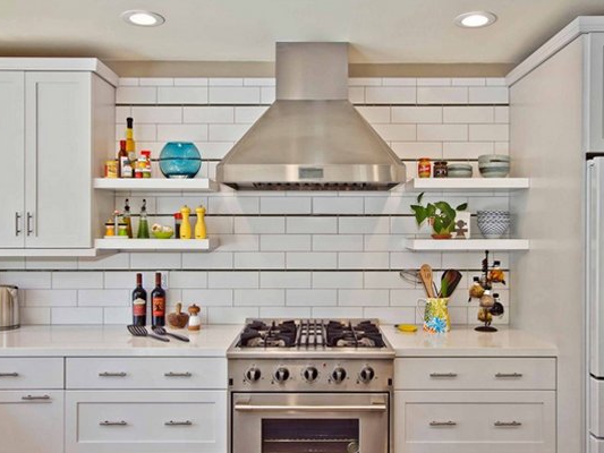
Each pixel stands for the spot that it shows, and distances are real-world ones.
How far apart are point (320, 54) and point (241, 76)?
556 mm

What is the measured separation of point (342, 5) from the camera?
232 cm

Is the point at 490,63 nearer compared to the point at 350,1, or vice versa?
the point at 350,1

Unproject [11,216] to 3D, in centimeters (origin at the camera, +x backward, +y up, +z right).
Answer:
(-277, 5, -144)

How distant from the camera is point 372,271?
3131 millimetres

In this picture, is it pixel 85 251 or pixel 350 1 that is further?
pixel 85 251

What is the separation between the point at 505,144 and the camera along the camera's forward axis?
3125 mm

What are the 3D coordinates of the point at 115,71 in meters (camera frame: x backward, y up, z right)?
(-3.15, 0.88, -1.06)

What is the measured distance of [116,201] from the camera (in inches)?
124

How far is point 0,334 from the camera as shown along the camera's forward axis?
2837 millimetres

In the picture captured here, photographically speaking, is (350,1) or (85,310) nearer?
(350,1)

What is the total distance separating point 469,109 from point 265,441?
6.81 feet

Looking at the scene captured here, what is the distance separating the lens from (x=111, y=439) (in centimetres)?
253

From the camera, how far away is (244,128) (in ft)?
10.3

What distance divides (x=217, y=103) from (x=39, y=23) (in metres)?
0.96

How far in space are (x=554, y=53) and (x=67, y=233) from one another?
248 centimetres

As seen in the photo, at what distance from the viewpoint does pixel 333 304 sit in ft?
10.3

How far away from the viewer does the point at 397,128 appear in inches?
123

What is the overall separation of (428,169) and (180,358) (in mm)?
1575

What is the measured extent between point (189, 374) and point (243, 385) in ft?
0.84

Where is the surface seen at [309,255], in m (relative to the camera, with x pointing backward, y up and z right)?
(-3.14, -0.16, 0.05)
